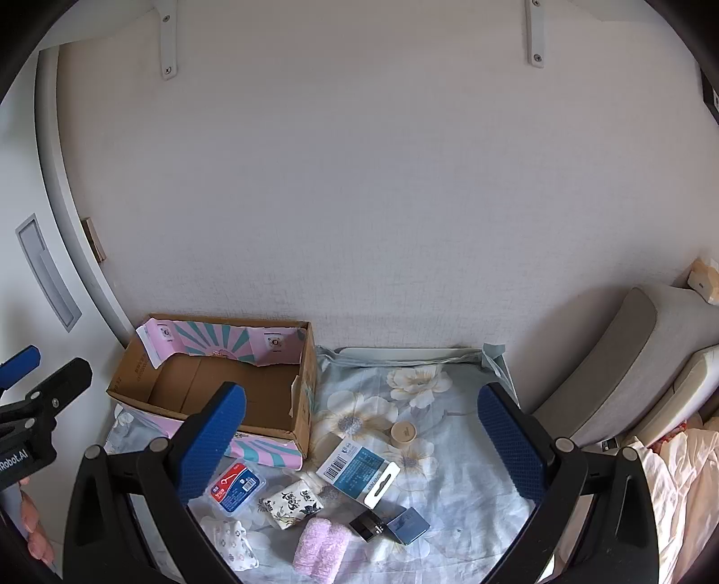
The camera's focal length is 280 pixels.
Input: What's the range from the camera to the small black box located at column 366, row 525 in inches? No need to be exact.
Output: 9
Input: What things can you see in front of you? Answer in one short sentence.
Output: I can see an open cardboard box, a folded pink cloth, a small round beige item, several small packages and a blue floral cloth.
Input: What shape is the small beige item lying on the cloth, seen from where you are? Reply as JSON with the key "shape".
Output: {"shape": "round"}
Input: Please report the distance between the lens and the little round beige pot located at column 403, row 432. Measure in inches. No need to be exact.
Output: 13
Input: Looking at this photo, what's the depth of the tissue pack located at column 291, row 503 in inches? No need to be exact.
Output: 10
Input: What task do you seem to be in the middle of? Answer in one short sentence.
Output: I seem to be about to pack the scattered small items into the empty box.
